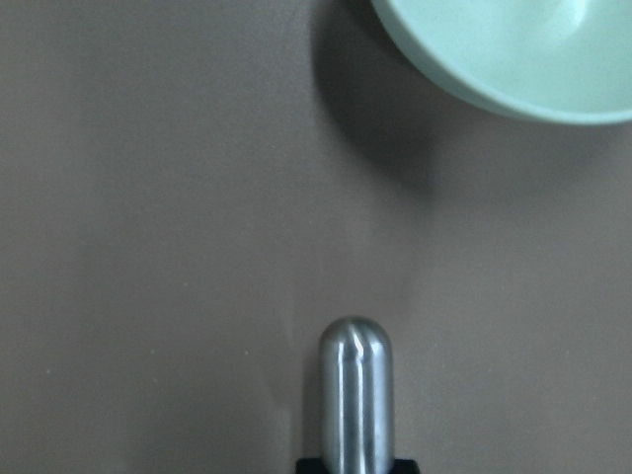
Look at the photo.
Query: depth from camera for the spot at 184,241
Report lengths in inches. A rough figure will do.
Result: ~7in
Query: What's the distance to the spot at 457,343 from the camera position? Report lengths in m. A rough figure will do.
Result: ~0.19m
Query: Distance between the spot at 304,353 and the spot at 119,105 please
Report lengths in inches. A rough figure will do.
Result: ~5in
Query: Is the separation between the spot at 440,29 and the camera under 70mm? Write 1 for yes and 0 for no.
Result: 0
